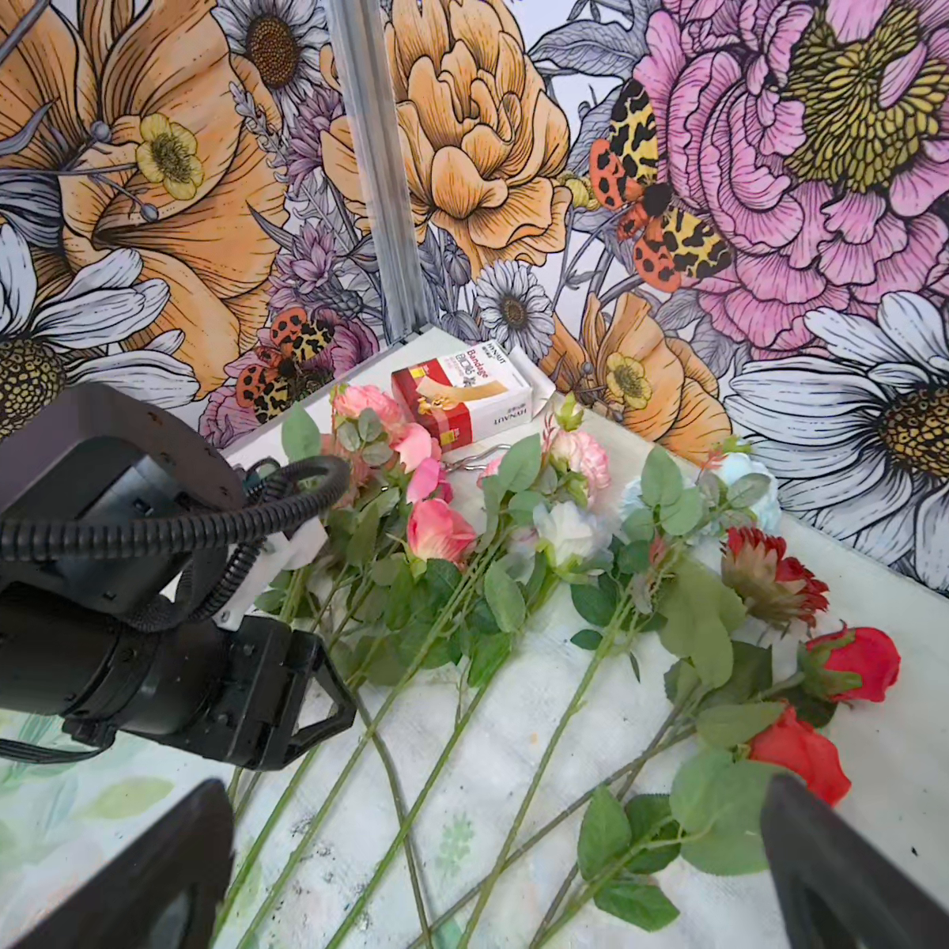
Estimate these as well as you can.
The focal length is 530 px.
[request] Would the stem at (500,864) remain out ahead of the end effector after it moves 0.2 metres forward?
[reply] Nope.
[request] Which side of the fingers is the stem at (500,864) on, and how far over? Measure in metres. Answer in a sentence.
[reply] Compared with the fingertips, the stem at (500,864) sits off to the side by 0.002 metres right.
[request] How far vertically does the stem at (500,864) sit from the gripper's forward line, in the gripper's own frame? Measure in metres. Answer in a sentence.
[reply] The vertical component of the stem at (500,864)'s offset from the gripper axis, in the wrist image, is 0.251 metres down.
